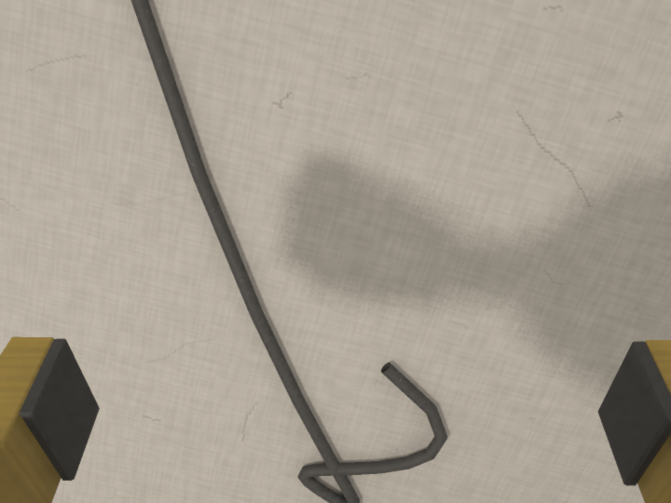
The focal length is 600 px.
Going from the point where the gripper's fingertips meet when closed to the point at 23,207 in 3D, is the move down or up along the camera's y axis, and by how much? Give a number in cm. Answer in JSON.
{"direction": "up", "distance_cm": 4.0}

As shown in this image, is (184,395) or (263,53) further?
(184,395)

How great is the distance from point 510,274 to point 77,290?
0.161 metres

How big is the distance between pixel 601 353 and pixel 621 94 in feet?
0.309

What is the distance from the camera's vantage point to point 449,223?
208 mm

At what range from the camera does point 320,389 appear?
0.775 ft

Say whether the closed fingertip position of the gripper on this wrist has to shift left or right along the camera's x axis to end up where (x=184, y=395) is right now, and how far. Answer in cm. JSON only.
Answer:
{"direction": "left", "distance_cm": 6.3}

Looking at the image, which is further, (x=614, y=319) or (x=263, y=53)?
(x=614, y=319)

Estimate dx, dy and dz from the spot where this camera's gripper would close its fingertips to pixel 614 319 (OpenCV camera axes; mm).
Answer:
(99, 1, 105)

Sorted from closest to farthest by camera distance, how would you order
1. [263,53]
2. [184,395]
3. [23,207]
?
[263,53] → [23,207] → [184,395]

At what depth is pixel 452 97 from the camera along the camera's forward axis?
0.631 ft

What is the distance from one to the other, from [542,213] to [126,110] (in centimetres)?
14.6

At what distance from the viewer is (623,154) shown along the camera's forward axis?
19.5 centimetres

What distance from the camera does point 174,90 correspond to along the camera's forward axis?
193 mm

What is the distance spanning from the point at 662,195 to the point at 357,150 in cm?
10.3

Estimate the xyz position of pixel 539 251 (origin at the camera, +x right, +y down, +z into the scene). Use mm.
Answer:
(72, 0, 209)

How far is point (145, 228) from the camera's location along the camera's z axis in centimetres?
21.6

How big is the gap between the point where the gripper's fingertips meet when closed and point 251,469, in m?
0.161

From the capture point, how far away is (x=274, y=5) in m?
0.186

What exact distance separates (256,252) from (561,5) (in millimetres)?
128

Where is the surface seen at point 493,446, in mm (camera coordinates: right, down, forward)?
(64, 79, 240)

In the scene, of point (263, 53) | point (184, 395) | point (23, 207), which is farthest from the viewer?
point (184, 395)

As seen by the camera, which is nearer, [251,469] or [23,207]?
[23,207]

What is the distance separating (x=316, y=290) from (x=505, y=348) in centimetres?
7.5

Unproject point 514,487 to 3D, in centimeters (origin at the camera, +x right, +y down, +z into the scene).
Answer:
(7.4, 9.8, 24.7)

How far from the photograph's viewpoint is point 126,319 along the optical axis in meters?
0.230

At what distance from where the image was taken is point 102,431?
0.251 m
